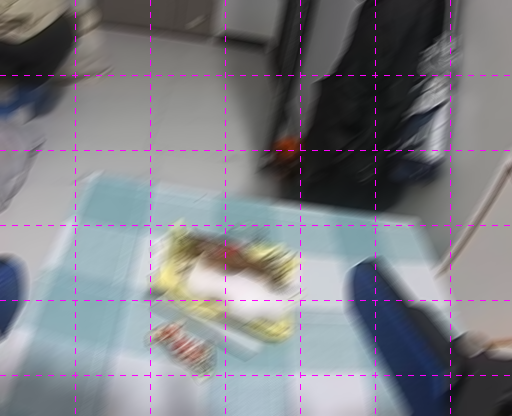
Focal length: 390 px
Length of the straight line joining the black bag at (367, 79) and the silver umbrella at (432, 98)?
4.2 inches
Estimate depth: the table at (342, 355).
13.5 inches
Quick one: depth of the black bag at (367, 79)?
21.8 inches
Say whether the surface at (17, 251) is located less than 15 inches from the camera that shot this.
nope
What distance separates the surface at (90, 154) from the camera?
46.2 inches
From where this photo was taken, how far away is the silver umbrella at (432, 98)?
20.2 inches
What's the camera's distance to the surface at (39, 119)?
49.2 inches
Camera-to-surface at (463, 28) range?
19.9 inches
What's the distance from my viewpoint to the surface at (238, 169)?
51.8 inches
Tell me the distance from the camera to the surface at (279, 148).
51.8 inches
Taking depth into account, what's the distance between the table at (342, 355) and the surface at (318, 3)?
50.7 inches
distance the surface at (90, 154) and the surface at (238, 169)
19.7 inches
